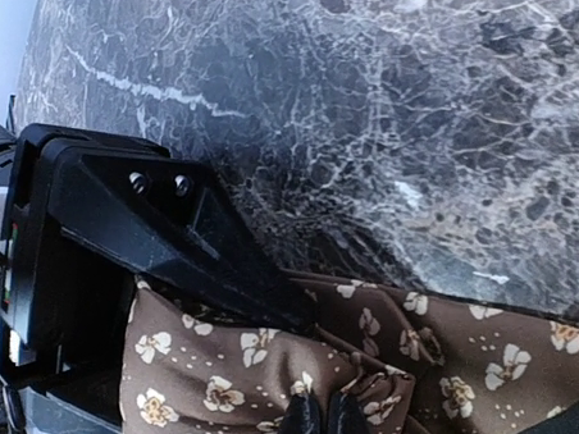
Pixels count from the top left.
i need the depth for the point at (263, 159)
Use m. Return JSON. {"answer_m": 0.145}
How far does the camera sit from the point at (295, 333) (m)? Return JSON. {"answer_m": 0.099}
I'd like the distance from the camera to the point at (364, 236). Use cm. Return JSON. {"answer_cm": 11.6}
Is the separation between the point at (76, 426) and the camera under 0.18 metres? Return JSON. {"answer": true}
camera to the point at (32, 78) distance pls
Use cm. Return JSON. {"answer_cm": 45.0}
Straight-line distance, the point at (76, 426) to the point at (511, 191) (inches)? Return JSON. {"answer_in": 5.7}
